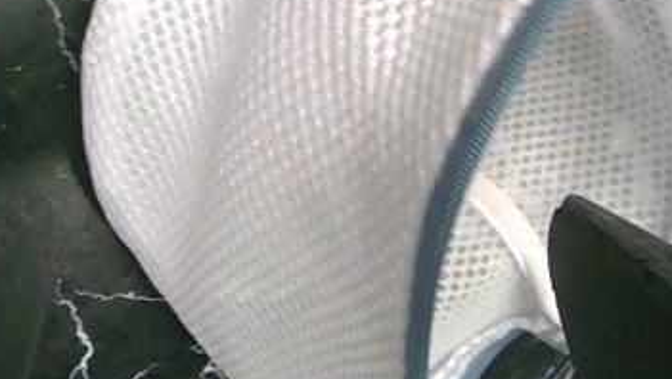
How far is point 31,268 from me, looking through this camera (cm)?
13.5

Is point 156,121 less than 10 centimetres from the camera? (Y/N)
N.

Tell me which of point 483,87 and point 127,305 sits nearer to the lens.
point 483,87

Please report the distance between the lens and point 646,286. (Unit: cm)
10.8

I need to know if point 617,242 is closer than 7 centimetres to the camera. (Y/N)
N.

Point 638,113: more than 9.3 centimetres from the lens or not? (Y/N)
Y.

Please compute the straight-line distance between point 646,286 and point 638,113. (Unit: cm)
13.3

